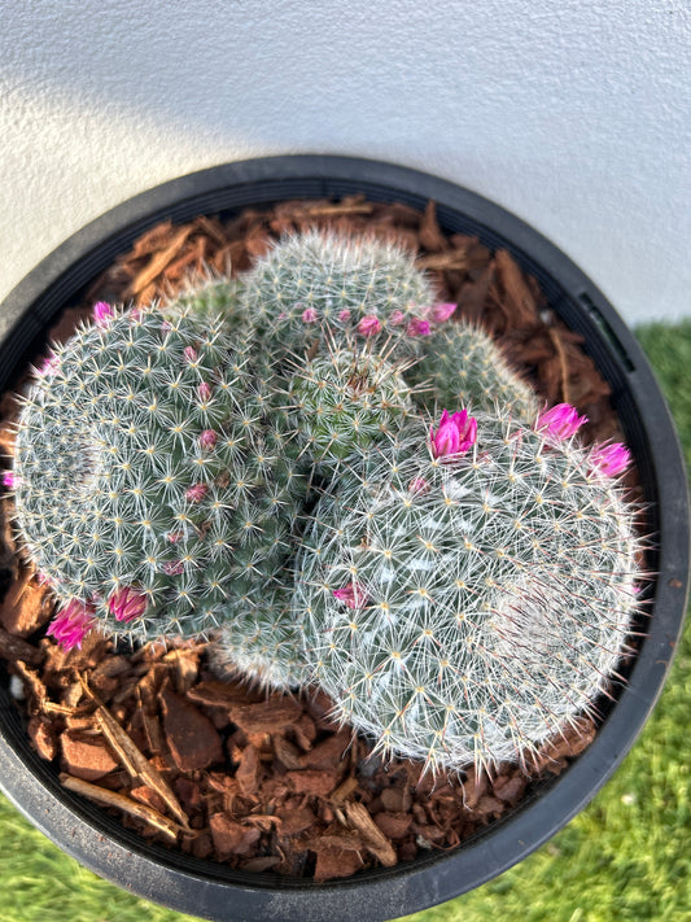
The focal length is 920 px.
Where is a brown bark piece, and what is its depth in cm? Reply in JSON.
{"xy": [189, 734], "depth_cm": 28.4}
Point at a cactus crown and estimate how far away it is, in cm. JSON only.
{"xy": [468, 593], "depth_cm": 22.5}
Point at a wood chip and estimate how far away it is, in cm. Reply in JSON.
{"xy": [122, 804], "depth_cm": 27.2}
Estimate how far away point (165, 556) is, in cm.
23.8
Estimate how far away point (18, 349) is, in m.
0.321
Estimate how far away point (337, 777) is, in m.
0.282
